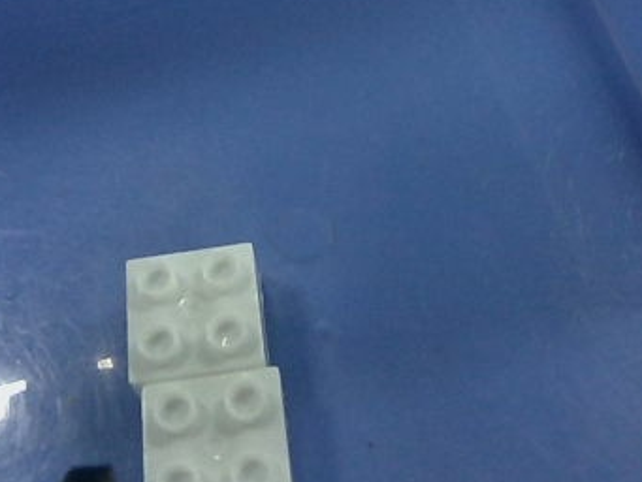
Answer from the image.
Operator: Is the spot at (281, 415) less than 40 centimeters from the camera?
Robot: yes
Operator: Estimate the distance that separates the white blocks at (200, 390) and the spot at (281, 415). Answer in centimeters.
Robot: 1.9
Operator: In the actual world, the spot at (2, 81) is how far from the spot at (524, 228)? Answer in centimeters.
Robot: 16.5
